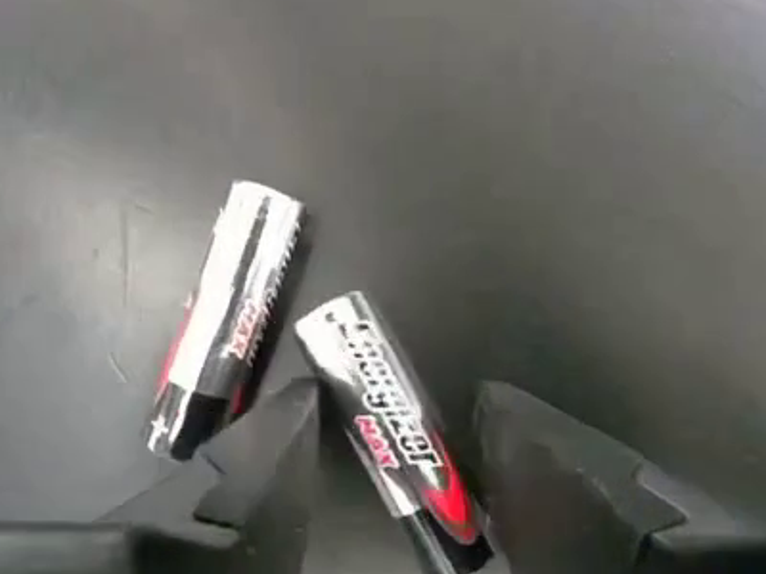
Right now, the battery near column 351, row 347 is 15 mm from the gripper tips.
